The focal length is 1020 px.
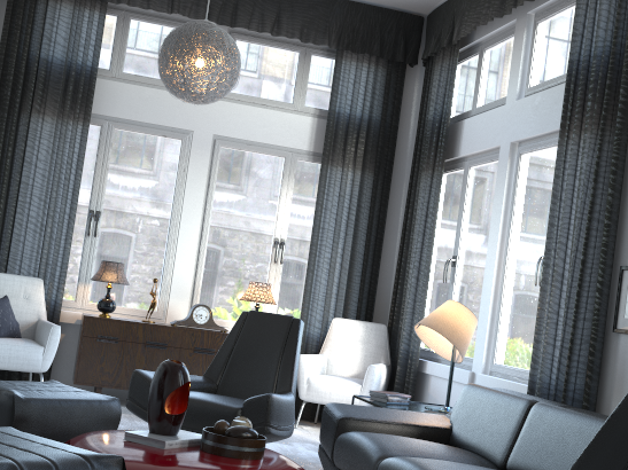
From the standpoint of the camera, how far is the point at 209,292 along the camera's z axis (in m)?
7.79

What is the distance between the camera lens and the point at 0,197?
23.8 ft

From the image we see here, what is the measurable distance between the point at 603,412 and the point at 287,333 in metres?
1.70

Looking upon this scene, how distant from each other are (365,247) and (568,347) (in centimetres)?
302

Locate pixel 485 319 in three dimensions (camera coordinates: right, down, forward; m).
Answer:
(1.08, 0.53, 6.43)

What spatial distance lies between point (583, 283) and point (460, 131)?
8.12 feet

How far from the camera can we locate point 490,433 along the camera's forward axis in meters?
4.42

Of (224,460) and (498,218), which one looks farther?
(498,218)

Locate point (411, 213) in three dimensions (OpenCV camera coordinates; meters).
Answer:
(0.75, -0.16, 7.78)

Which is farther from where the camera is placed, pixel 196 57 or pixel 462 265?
pixel 462 265

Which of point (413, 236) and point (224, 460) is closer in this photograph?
point (224, 460)

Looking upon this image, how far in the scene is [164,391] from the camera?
378cm

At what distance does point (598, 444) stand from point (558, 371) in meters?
3.03

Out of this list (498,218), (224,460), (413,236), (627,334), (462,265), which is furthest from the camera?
(413,236)

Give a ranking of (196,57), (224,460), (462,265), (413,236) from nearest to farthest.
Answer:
(224,460), (196,57), (462,265), (413,236)

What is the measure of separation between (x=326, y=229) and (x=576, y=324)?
308 cm

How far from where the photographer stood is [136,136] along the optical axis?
7.69 meters

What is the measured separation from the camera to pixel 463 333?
5.41 m

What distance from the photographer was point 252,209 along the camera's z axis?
789 cm

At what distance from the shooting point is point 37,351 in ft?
22.0

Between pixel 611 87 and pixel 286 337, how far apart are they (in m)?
2.14

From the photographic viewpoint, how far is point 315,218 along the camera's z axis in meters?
7.85

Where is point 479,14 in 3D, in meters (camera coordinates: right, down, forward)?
(1.11, -1.49, 6.87)
